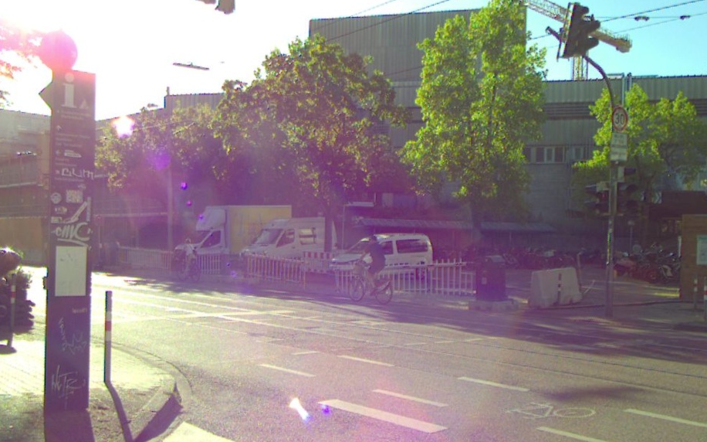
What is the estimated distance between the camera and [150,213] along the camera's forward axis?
5158 centimetres

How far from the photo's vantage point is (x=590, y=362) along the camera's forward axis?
34.8 feet

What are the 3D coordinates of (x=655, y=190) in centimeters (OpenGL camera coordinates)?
(2134, 208, -5990)

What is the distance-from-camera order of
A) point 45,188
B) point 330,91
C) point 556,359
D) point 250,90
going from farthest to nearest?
point 250,90 → point 330,91 → point 556,359 → point 45,188

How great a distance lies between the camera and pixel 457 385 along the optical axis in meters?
8.40

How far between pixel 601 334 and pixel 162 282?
14898mm

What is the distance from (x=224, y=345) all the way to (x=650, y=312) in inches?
484

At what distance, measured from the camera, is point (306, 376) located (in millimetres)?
8670

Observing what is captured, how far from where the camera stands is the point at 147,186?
140 feet

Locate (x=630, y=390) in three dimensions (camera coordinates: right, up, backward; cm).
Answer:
(281, -170, -848)

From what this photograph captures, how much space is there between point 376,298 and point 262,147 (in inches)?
504

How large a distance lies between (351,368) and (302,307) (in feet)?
25.4

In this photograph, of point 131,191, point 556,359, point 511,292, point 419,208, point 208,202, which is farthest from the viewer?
point 419,208

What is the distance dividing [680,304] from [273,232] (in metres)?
18.8

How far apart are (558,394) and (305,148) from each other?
86.6 ft

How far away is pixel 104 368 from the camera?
7.96 meters

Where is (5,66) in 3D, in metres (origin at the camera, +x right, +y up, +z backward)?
(-10.00, 4.31, -20.64)

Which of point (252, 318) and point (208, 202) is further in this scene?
point (208, 202)

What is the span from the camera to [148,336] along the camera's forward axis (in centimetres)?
1172

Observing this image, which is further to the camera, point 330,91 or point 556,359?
point 330,91

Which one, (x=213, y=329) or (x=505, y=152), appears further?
(x=505, y=152)

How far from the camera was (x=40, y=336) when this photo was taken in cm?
600

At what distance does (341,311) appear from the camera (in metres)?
16.4
